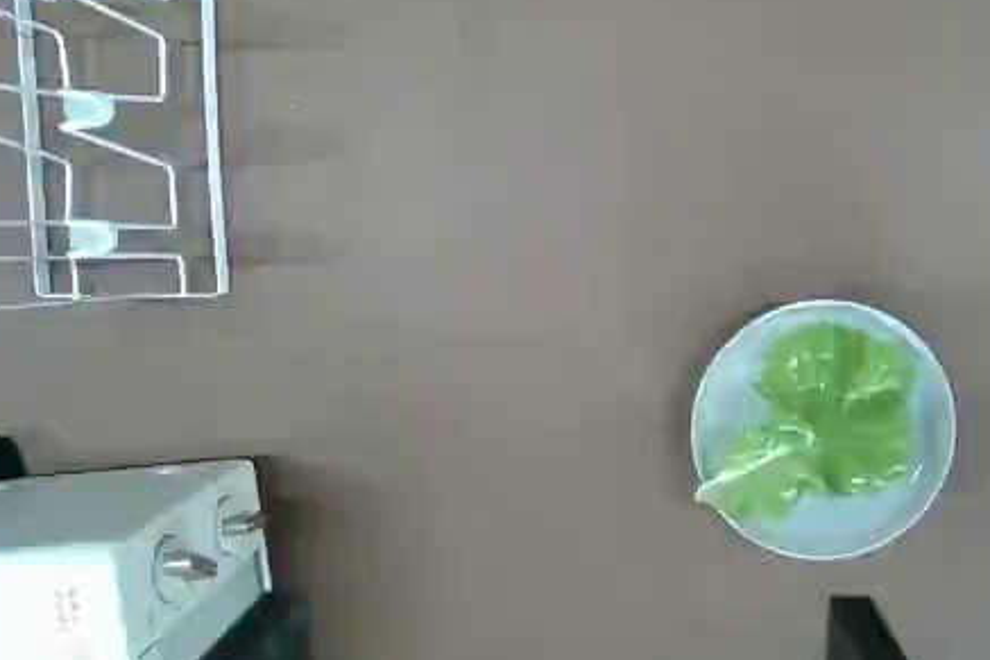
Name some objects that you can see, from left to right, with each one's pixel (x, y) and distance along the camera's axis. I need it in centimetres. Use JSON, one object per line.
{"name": "white plate", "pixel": [726, 402], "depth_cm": 62.3}
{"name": "green lettuce leaf", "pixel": [839, 425], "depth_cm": 61.5}

